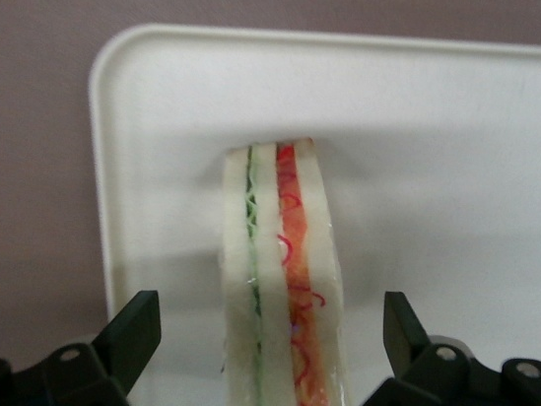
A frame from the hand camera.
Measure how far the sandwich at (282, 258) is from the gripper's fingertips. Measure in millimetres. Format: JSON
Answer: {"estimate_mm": 21}
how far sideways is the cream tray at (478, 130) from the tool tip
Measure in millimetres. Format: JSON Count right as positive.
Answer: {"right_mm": 113}
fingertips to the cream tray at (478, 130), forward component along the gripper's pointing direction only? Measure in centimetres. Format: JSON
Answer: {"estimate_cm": 6.6}
